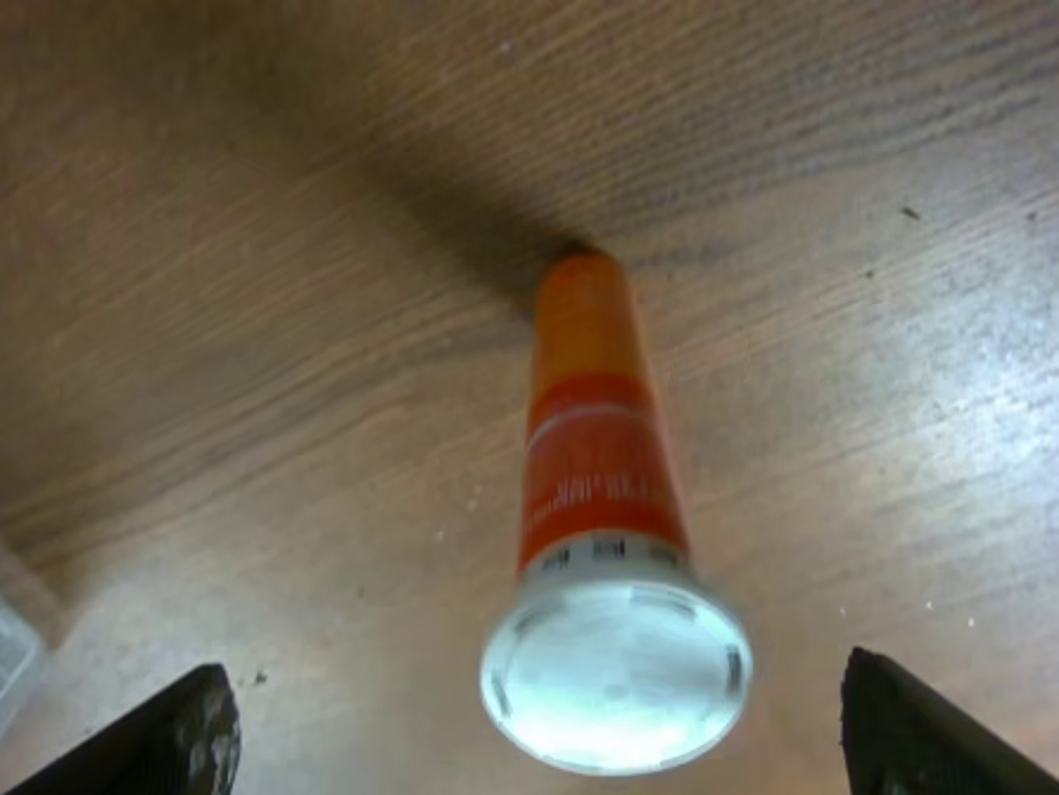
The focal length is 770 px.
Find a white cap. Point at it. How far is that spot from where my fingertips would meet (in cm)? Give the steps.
Where the fingertips would meet: at (506, 707), depth ~ 9.5 cm
White cap: at (618, 656), depth ~ 9.2 cm
Forward = object depth - fingertip depth = 9.2 - 9.5 = -0.3 cm
Right of the fingertips ~ 1.3 cm
Down from the fingertips ~ -0.7 cm
Total distance = sqrt(forward**2 + right**2 + down**2) = sqrt((-0.3)**2 + 1.3**2 + (-0.7)**2) = 1.5 cm
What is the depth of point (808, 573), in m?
0.257
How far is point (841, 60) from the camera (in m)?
0.180
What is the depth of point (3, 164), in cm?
20.3
